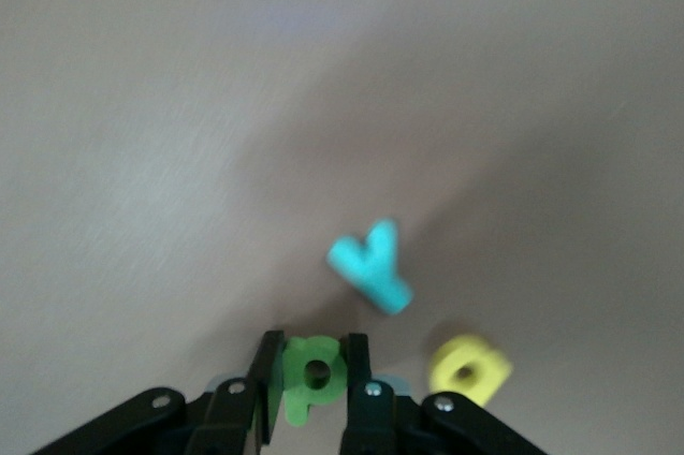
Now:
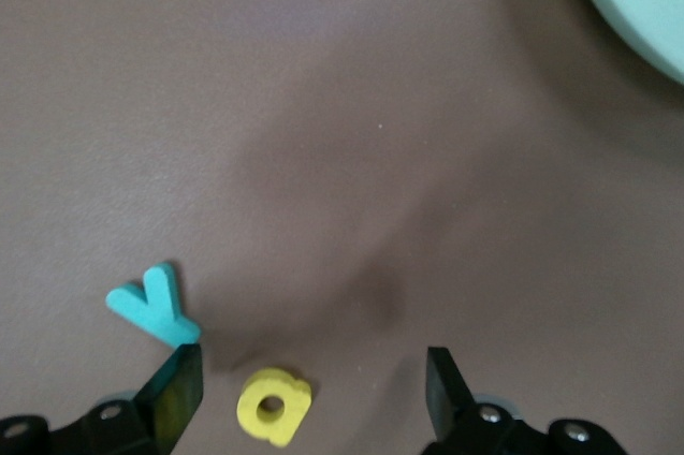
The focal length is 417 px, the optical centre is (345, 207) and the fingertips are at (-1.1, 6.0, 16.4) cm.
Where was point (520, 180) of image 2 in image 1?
out of view
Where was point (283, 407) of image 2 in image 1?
[479, 373]
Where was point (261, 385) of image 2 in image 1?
[459, 352]
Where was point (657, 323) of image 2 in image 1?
out of view
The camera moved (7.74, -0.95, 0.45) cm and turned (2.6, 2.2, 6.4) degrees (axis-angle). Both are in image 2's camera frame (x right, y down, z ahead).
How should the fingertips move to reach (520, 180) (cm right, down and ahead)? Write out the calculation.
Match in image 1: out of view, so can't triangulate
Depth ~ 16.0 cm
Right of the camera = (x - centre x) * depth / focal length = (520 - 345) * 16.0 / 417 = 6.7 cm
Down from the camera = (y - centre y) * depth / focal length = (180 - 207) * 16.0 / 417 = -1.0 cm
From the fingertips = (right, down, depth) - fingertips = (6.7, -1.0, 16.0) - (-1.1, 6.0, 16.4) = (7.8, -7.0, -0.4) cm
Would closing now pinch that exact spot? no
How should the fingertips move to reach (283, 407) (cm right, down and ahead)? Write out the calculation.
Match in image 1: (479, 373)
Lens distortion: small
Corrected for the turn = (479, 373) rotated by (-2.6, -2.2, -6.4) degrees = (483, 378)
Disparity in x = 483 - 283 = 200 px
Pixels from centre = 483 - 345 = 138 px
Depth = (focal length * move right - pixels from centre * move ahead) / disparity = (417 * 7.74 - 138 * 0.45) / 200 = (3227.58 - 62.1) / 200 = 3165.48 / 200 = 15.8 cm
Right of the camera = (x - centre x) * depth / focal length = (283 - 345) * 15.8 / 417 = -2.3 cm
Down from the camera = (y - centre y) * depth / focal length = (407 - 207) * 15.8 / 417 = 7.6 cm
From the fingertips = (right, down, depth) - fingertips = (-2.3, 7.6, 15.8) - (-1.1, 6.0, 16.4) = (-1.2, 1.6, -0.6) cm
Would closing now pinch that exact spot? maybe
